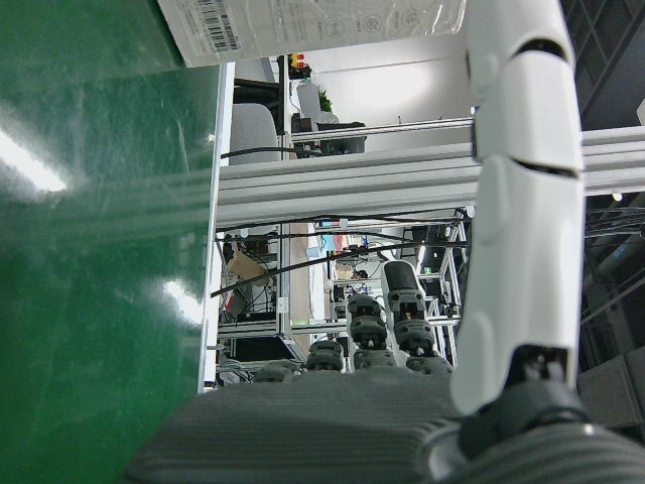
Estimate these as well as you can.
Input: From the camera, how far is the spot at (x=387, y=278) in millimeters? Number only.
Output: 237
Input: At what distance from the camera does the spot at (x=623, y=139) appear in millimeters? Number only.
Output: 481
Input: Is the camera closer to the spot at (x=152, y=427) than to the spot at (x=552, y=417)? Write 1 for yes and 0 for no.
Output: 0
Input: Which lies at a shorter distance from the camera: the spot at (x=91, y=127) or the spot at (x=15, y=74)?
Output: spot at (x=15, y=74)
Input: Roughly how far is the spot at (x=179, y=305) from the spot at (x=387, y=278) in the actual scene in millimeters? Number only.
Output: 117
